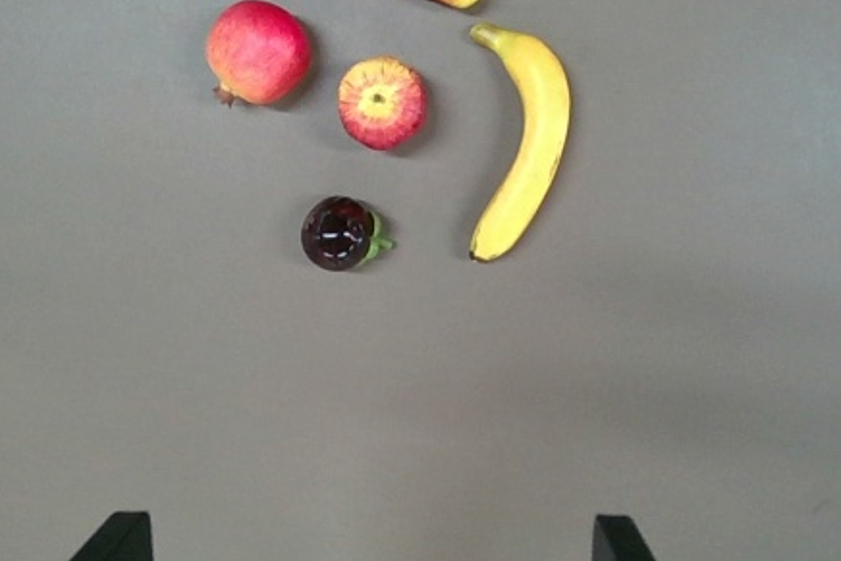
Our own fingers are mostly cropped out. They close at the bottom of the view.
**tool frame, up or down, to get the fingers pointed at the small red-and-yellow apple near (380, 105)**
up

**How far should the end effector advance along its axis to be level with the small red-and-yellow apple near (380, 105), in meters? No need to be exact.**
~0.42 m

